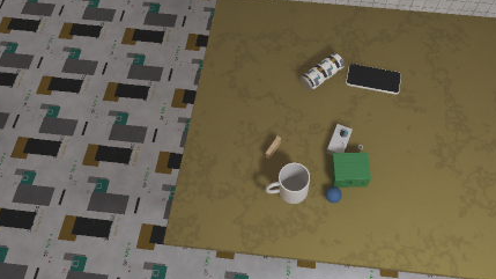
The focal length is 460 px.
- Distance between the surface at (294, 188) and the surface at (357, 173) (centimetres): 17 centimeters
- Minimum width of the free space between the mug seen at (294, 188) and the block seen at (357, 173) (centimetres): 7 centimeters
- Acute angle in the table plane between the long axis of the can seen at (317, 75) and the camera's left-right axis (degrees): 38 degrees
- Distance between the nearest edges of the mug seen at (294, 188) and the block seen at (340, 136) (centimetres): 10 centimeters
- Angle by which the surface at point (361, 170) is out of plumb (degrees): 90 degrees
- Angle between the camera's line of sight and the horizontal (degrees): 65 degrees
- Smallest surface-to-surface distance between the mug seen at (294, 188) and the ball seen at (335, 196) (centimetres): 5 centimeters
